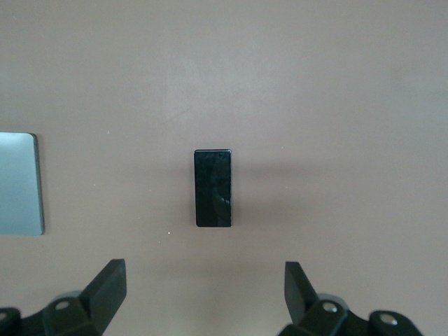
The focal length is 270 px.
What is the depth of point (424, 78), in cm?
50.2
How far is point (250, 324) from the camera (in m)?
0.591
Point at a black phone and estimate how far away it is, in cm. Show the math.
Location: (212, 162)
Edge pixels: (212, 150), (213, 226)
Apparent span = sqrt((213 - 212)^2 + (226 - 150)^2) = 76 px
Real span: about 15.5 cm
Distance = focal length * real span / apparent span = 270 * 15.5 / 76 = 55.1 cm
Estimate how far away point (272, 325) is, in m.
0.591
